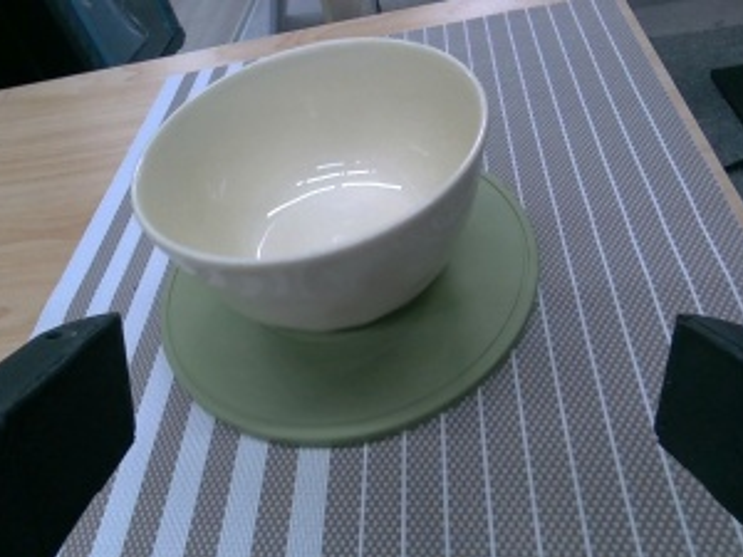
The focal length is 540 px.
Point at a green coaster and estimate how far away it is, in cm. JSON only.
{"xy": [357, 372], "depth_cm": 19.3}
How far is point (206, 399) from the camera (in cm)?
20.0
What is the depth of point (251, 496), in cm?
17.8
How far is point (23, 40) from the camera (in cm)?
121.9
